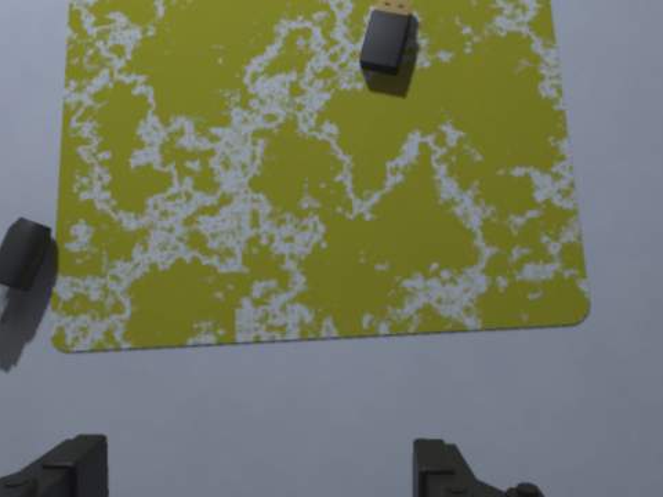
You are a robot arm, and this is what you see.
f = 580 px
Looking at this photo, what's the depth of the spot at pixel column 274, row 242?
246 millimetres.
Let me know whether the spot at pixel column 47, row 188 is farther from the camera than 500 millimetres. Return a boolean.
False
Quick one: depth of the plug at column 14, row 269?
244 millimetres.
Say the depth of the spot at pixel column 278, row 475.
227 millimetres.
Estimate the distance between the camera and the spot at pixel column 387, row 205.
242 millimetres.
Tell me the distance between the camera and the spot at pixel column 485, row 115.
245 millimetres.
